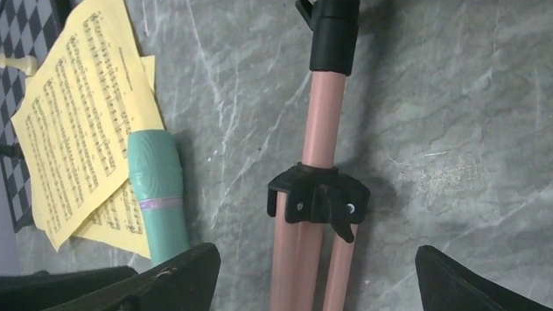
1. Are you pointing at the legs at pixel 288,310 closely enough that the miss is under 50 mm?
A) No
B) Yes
A) No
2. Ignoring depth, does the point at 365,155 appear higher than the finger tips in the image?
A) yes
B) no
A) yes
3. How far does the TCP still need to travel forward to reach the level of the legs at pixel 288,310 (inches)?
0.7 in
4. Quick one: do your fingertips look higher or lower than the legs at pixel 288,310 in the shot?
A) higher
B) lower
A) higher
